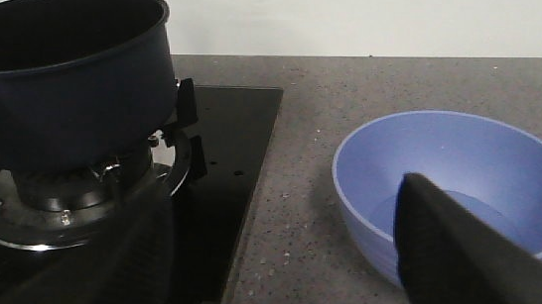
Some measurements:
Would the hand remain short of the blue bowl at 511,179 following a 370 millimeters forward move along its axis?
No.

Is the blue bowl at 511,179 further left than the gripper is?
No.

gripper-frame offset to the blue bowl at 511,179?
Right: 160 millimeters; down: 115 millimeters; forward: 197 millimeters.

